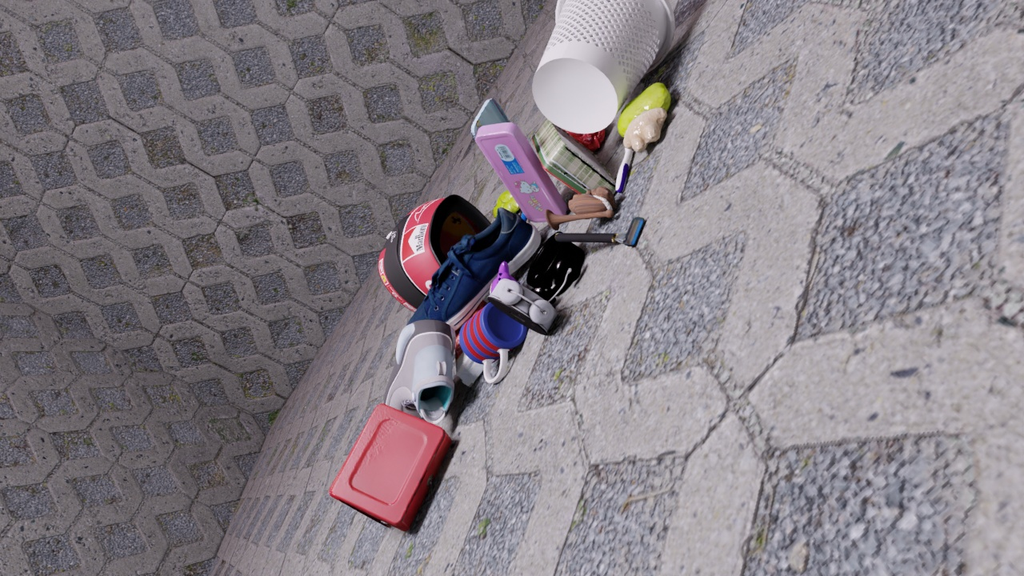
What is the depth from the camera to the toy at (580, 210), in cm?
102.9
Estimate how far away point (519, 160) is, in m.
1.132
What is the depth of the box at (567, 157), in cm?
112.9
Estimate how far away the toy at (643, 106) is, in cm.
104.3
